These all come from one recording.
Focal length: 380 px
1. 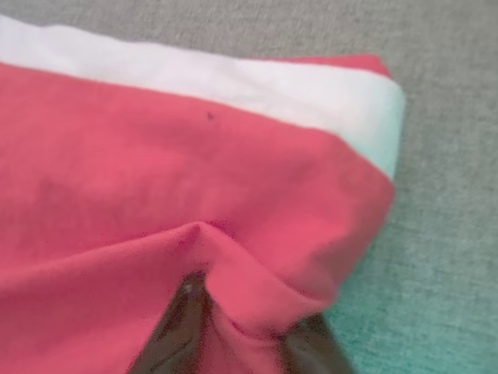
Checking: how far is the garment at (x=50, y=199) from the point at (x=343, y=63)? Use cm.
9.3 centimetres
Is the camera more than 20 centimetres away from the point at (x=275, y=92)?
no
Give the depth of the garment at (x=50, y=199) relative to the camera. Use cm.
10.9 centimetres
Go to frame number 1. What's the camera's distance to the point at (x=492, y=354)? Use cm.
8.6 centimetres
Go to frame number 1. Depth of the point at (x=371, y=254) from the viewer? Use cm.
10.1 centimetres
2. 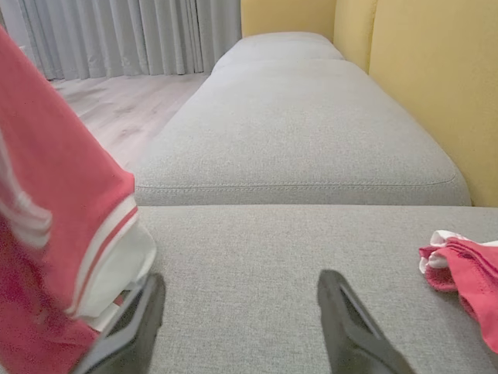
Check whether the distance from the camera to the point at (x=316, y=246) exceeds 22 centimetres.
yes
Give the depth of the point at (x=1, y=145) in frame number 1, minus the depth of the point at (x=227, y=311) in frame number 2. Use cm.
-13.4 centimetres
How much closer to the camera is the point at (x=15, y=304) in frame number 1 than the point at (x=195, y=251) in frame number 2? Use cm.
22.5 centimetres
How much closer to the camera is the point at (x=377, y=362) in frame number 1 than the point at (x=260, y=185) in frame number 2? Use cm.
48.5 centimetres
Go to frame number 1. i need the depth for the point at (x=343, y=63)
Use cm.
11.7 centimetres
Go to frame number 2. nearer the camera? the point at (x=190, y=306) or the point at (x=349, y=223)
the point at (x=190, y=306)
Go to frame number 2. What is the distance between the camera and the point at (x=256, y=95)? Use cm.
92.5 centimetres
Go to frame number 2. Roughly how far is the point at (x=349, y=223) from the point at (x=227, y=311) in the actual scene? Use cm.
17.7 centimetres
